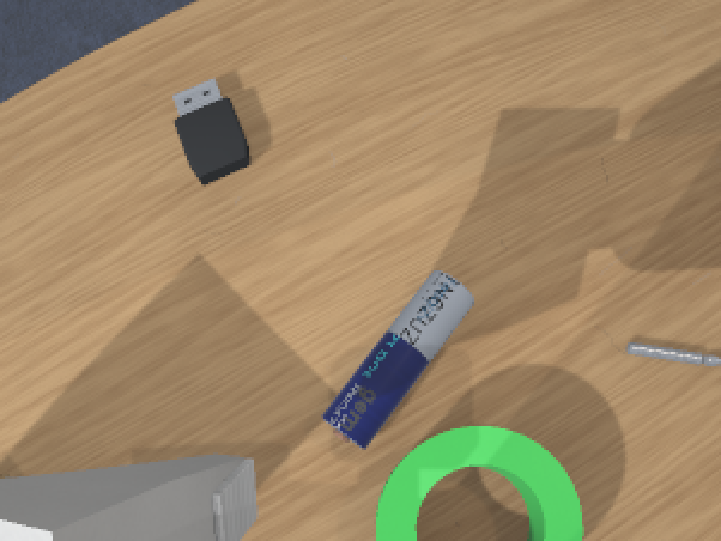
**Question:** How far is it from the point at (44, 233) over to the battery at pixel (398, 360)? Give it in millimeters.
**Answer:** 116

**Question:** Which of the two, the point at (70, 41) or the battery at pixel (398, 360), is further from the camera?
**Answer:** point at (70, 41)

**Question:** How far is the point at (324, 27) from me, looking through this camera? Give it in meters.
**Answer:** 0.227

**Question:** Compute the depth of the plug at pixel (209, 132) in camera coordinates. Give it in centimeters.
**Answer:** 20.9

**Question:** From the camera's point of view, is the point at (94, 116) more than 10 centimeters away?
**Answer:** yes

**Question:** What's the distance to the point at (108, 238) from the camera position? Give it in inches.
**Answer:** 8.2

